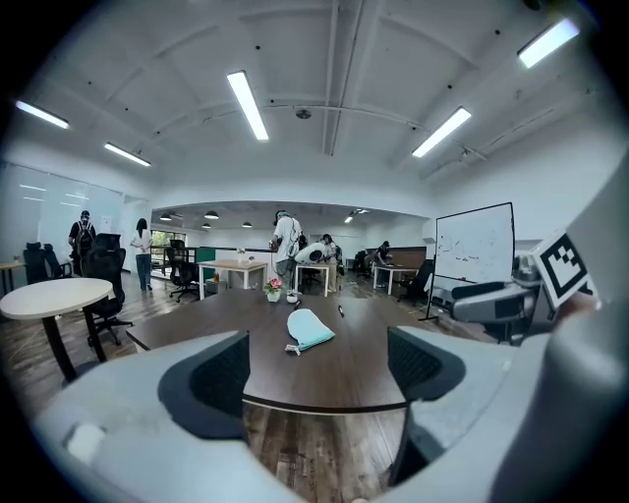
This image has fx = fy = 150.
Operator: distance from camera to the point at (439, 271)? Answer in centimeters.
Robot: Roughly 178.3 centimeters
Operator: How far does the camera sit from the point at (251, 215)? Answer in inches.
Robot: Roughly 185.7 inches
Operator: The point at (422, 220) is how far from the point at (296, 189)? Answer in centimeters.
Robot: Roughly 322.4 centimeters
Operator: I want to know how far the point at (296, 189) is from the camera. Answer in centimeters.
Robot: Roughly 300.0 centimeters
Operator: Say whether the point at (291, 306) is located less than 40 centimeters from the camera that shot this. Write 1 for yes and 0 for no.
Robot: 0
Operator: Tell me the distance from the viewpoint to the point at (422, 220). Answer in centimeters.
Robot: Roughly 335.0 centimeters
